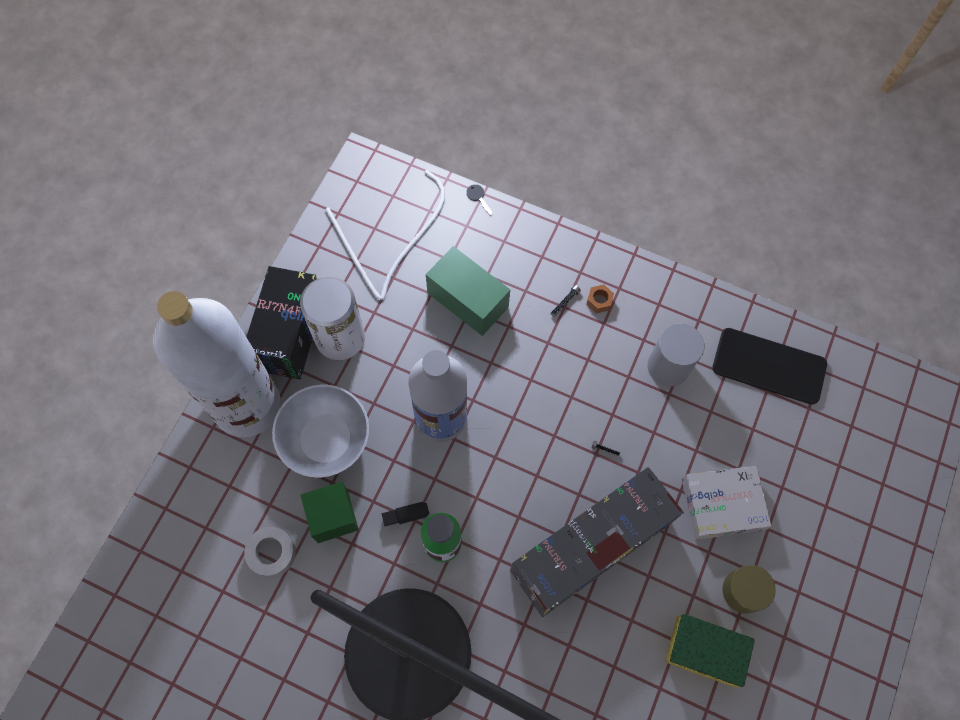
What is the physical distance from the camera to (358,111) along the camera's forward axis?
2352 mm

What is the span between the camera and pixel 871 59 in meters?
2.433

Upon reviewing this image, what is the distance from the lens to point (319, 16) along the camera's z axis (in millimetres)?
2461

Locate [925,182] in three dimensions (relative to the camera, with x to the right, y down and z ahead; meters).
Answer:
(1.138, -0.454, 2.297)

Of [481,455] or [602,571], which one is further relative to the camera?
[481,455]

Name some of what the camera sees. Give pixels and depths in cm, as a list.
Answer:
- bottle (439, 396): 100.5 cm
- key (477, 196): 127.1 cm

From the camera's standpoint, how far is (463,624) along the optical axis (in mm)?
1053

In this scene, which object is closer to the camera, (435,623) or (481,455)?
(435,623)

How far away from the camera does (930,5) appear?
2501 millimetres

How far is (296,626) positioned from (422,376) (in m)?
0.341

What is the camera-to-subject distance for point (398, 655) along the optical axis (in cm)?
103.6

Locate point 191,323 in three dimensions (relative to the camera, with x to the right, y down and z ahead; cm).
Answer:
(-28.5, -3.6, 88.8)

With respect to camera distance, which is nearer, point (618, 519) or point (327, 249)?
point (618, 519)

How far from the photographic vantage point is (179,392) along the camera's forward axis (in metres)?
2.072

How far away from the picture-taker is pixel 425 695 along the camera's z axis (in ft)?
3.351

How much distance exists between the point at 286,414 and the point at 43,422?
46.63 inches

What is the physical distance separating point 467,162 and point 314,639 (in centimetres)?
150.6

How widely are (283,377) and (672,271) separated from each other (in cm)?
54.5
